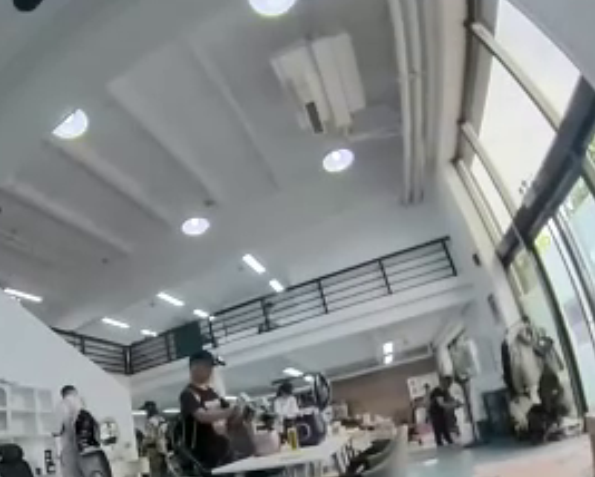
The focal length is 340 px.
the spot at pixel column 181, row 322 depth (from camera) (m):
5.96
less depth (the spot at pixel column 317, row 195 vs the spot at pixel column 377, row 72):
spot at pixel column 377, row 72
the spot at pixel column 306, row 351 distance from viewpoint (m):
5.67
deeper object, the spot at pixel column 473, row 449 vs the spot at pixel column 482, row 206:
spot at pixel column 482, row 206
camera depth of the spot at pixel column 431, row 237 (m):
6.00
